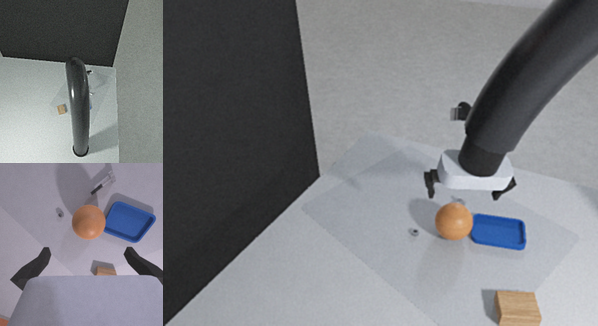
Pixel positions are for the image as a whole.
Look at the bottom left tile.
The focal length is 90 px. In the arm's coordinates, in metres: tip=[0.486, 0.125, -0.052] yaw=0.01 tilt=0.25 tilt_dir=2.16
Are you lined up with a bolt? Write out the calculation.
Bolt: pixel (109, 179)
Going straight down, the gripper lands at: (89, 237)
Offset right in the picture ≈ 0.030 m
Offset up in the picture ≈ 0.090 m
Picture right, in the arm's axes = (cos(yaw), sin(yaw)) = (cos(0.01), sin(0.01)) = (1.000, 0.010)
Picture up, in the arm's axes = (-sin(yaw), cos(yaw)) = (-0.010, 1.000)
Move = offset right × picture right + offset up × picture up = 0.030 × (1.000, 0.010) + 0.090 × (-0.010, 1.000) = (0.029, 0.090) m
Goal = tip + move = (0.486, 0.125) + (0.029, 0.090) = (0.515, 0.215) m
Length of the move = √(0.029² + 0.090²) = 0.095 m
Lined up (within 0.02 m)? 0.095 ≥ 0.02, so no
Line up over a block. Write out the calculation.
Block: pixel (105, 271)
Going straight down, the gripper lands at: (89, 237)
Offset right in the picture ≈ 0.050 m
Offset up in the picture ≈ -0.129 m
Picture right, in the arm's axes = (cos(yaw), sin(yaw)) = (cos(0.01), sin(0.01)) = (1.000, 0.010)
Picture up, in the arm's axes = (-sin(yaw), cos(yaw)) = (-0.010, 1.000)
Move = offset right × picture right + offset up × picture up = 0.050 × (1.000, 0.010) + (-0.129) × (-0.010, 1.000) = (0.051, -0.129) m
Goal = tip + move = (0.486, 0.125) + (0.051, -0.129) = (0.537, -0.004) m
Length of the move = √(0.051² + (-0.129)²) = 0.139 m
Already lined up (within 0.02 m)? 0.139 ≥ 0.02, so no
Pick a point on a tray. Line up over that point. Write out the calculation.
Tray: pixel (128, 222)
Going straight down, the gripper lands at: (89, 237)
Offset right in the picture ≈ 0.083 m
Offset up in the picture ≈ 0.013 m
Picture right, in the arm's axes = (cos(yaw), sin(yaw)) = (cos(0.01), sin(0.01)) = (1.000, 0.010)
Picture up, in the arm's axes = (-sin(yaw), cos(yaw)) = (-0.010, 1.000)
Move = offset right × picture right + offset up × picture up = 0.083 × (1.000, 0.010) + 0.013 × (-0.010, 1.000) = (0.083, 0.014) m
Goal = tip + move = (0.486, 0.125) + (0.083, 0.014) = (0.569, 0.139) m
Length of the move = √(0.083² + 0.014²) = 0.084 m
Already lined up (within 0.02 m)? 0.084 ≥ 0.02, so no
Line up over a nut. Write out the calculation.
Nut: pixel (59, 215)
Going straight down, the gripper lands at: (89, 237)
Offset right in the picture ≈ -0.074 m
Offset up in the picture ≈ 0.024 m
Picture right, in the arm's axes = (cos(yaw), sin(yaw)) = (cos(0.01), sin(0.01)) = (1.000, 0.010)
Picture up, in the arm's axes = (-sin(yaw), cos(yaw)) = (-0.010, 1.000)
Move = offset right × picture right + offset up × picture up = -0.074 × (1.000, 0.010) + 0.024 × (-0.010, 1.000) = (-0.074, 0.023) m
Goal = tip + move = (0.486, 0.125) + (-0.074, 0.023) = (0.412, 0.148) m
Length of the move = √((-0.074)² + 0.023²) = 0.077 m
Already lined up (within 0.02 m)? 0.077 ≥ 0.02, so no
